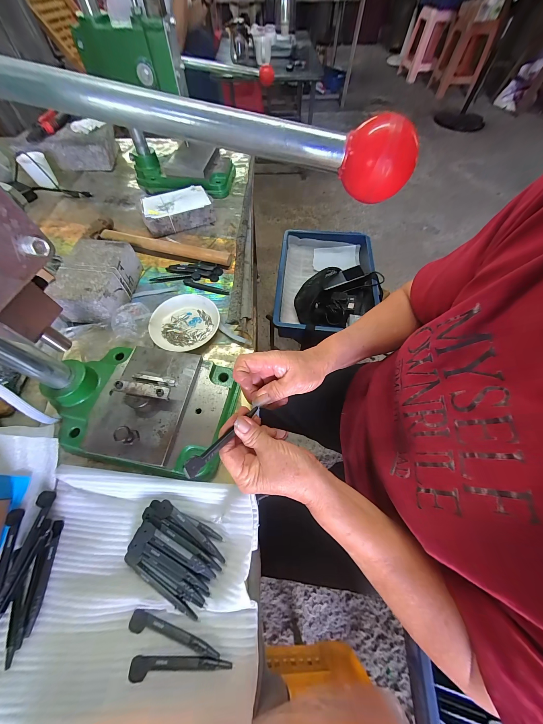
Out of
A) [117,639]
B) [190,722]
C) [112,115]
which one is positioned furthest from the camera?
[117,639]

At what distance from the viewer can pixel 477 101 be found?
161.5 centimetres

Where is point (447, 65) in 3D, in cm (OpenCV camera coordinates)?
(120.9, -204.2, 164.1)

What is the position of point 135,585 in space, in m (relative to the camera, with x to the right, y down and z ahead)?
(-0.148, 0.244, 0.260)

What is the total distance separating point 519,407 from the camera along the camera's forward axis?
17.1cm

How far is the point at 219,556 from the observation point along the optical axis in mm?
269

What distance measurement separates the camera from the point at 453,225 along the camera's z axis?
4.112ft

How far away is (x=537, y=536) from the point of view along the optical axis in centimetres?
14.2

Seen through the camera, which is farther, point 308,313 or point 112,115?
point 308,313

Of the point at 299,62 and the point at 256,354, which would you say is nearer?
the point at 256,354

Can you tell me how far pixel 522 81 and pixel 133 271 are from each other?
269.5 centimetres

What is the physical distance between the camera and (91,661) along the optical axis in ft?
0.77

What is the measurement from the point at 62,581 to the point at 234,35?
5.896ft

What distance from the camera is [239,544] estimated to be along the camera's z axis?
263 mm

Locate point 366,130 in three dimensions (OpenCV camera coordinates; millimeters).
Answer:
(45, -110, 113)

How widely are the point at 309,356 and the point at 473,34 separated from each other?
269.3 cm

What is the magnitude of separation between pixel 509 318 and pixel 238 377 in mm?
233

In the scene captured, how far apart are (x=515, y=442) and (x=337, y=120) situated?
88.51 inches

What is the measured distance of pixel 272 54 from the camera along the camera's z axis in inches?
43.61

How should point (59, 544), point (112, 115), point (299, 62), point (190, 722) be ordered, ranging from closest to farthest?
1. point (112, 115)
2. point (190, 722)
3. point (59, 544)
4. point (299, 62)

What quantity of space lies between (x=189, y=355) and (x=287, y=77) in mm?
1578

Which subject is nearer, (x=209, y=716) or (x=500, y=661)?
(x=500, y=661)

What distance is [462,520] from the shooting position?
7.14 inches
